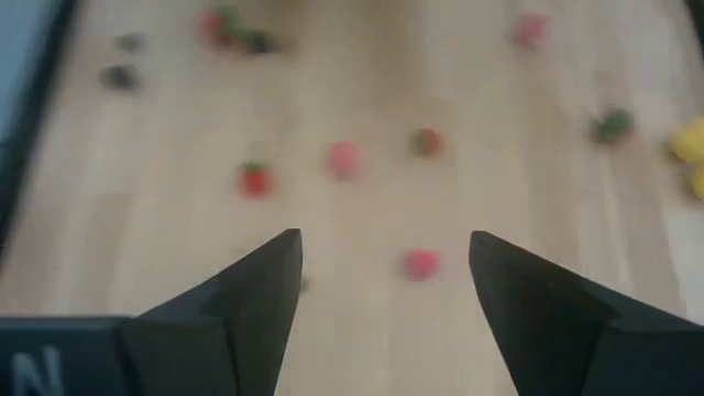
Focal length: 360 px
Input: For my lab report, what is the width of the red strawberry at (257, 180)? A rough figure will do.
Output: 3 centimetres
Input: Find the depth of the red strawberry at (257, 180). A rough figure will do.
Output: 33 centimetres
